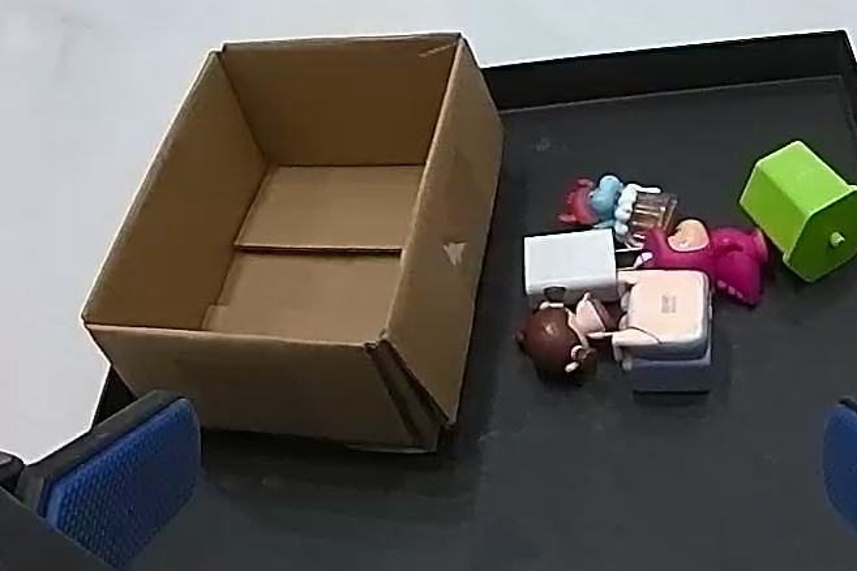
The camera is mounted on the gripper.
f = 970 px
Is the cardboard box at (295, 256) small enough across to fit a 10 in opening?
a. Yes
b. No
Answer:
a.
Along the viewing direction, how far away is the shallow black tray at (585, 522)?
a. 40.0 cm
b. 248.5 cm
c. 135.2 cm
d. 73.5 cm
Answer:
a.
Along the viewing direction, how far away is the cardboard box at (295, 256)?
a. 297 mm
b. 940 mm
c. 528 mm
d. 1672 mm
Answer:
c.
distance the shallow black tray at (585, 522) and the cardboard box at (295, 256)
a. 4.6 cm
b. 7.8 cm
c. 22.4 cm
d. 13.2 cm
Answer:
c.
